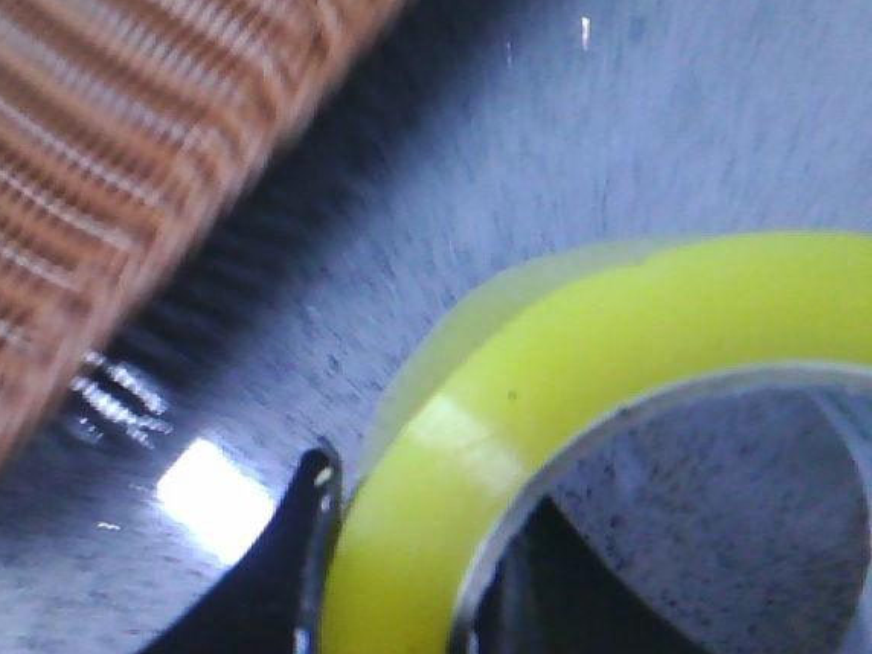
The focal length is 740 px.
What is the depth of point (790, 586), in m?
0.197
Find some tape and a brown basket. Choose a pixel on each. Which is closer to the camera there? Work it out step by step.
Tape: pixel (625, 322), depth ≈ 7.9 cm
Brown basket: pixel (95, 96), depth ≈ 22.9 cm
Comparison: 7.9 < 22.9
Closer to the camera: tape
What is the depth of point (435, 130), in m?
0.233
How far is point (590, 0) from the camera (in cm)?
24.0
